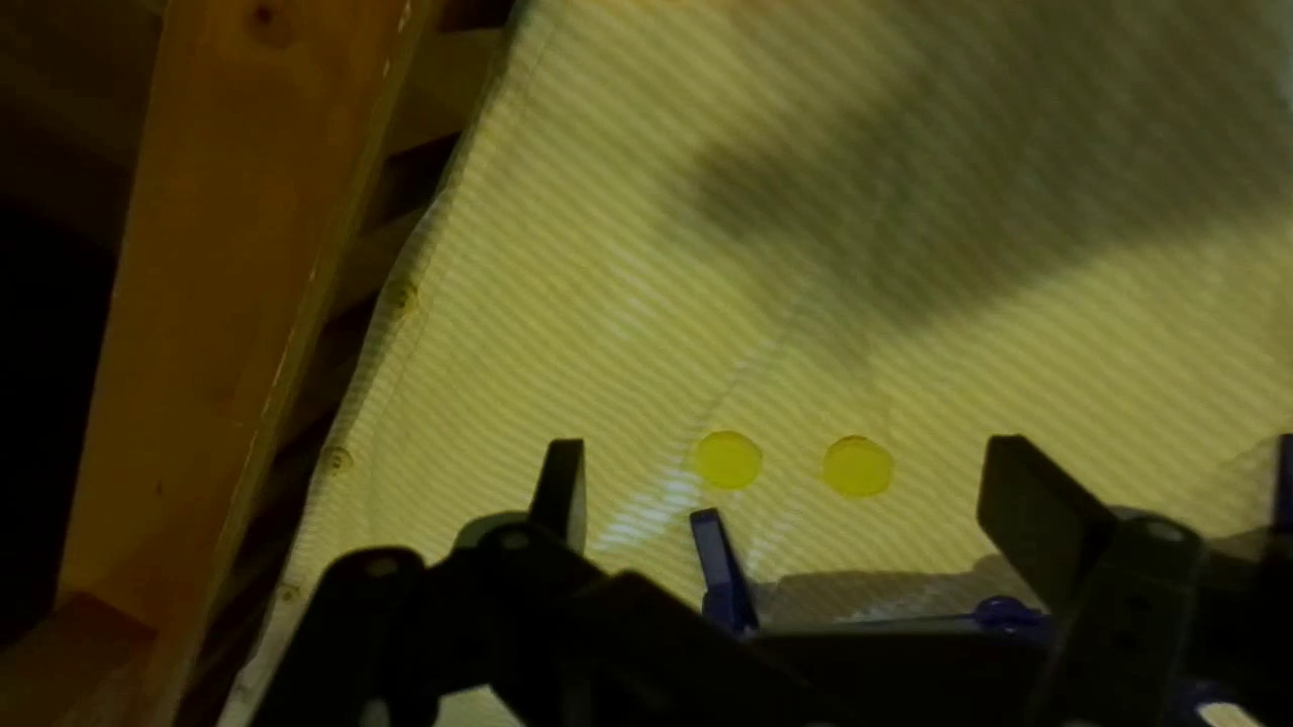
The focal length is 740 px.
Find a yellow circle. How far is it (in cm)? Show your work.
Pixel: (728, 460)
Opposite edges: (691, 457), (762, 464)
Size in the image = sqrt((762 - 691)^2 + (464 - 457)^2) = 71 px
True size: about 3.5 cm
Distance = focal length * true size / size in the image = 740 * 3.5 / 71 = 36.5 cm
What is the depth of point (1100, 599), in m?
0.093
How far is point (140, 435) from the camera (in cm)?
28.6
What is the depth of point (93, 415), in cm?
28.5
